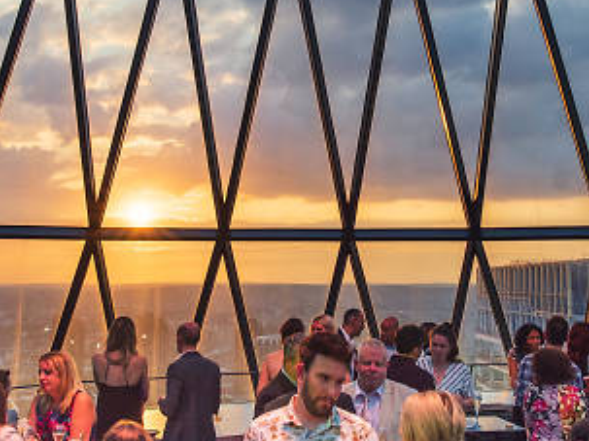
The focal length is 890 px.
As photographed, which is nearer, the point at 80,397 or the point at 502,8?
the point at 80,397

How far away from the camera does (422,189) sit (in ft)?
39.4

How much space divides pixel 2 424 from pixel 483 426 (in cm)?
404

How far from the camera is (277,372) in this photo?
7.54 m

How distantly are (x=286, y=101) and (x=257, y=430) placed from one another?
863 cm

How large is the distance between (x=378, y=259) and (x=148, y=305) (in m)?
3.04

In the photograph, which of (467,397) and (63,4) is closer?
(467,397)

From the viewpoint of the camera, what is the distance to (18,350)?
1137 cm

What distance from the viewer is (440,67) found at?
11787 millimetres

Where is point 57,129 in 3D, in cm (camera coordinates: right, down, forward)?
(-303, -118, 1155)

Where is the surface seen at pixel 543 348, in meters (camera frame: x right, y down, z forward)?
(1.86, 0.95, 6.66)

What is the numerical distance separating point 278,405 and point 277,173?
624 centimetres

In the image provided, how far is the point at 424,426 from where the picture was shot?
3.30m

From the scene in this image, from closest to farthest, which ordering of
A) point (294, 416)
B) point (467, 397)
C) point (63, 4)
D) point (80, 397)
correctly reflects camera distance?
point (294, 416), point (80, 397), point (467, 397), point (63, 4)

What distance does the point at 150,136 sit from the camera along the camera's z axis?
11769mm

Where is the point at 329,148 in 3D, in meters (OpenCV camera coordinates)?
(0.48, -0.97, 11.91)

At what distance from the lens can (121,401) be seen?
6.95m

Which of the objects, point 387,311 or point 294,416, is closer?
point 294,416

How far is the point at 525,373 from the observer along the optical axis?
707 cm

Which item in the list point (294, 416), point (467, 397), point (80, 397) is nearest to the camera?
point (294, 416)

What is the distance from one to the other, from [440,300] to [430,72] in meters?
3.05

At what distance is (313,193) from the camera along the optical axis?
39.4 ft

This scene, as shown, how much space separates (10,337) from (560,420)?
721 cm
